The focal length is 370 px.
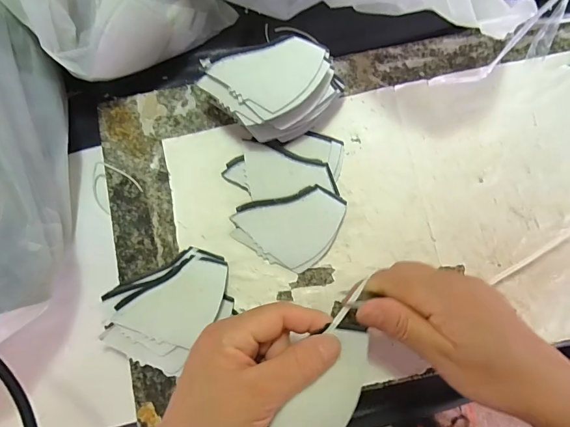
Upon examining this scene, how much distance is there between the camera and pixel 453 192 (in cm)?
33.6

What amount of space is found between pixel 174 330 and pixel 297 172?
165 millimetres

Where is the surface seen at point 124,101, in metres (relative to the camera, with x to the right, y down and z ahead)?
(-0.151, -0.105, 0.351)

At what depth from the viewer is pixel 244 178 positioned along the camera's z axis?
33.0cm

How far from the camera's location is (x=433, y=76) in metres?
0.358

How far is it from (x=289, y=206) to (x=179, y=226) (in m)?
0.099

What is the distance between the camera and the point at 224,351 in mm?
221

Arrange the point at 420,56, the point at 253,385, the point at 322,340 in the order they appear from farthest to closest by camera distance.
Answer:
the point at 420,56 > the point at 322,340 > the point at 253,385

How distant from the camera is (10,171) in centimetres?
27.4

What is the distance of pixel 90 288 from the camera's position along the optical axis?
35.2 cm

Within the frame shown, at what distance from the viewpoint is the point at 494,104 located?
35.2 centimetres

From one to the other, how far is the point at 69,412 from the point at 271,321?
22.4 cm

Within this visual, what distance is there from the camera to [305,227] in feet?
1.048

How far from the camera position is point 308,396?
9.26 inches

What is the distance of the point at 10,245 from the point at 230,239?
0.526 ft

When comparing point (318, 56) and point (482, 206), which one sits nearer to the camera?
point (318, 56)

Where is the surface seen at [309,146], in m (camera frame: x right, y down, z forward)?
(0.022, -0.061, 0.336)

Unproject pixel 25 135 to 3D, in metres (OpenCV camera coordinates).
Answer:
(-0.208, -0.063, 0.298)

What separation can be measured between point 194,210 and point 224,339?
0.141 meters

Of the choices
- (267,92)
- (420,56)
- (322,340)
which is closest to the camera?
(322,340)

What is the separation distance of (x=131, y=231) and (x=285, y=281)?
0.144m

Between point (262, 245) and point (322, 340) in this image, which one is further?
point (262, 245)
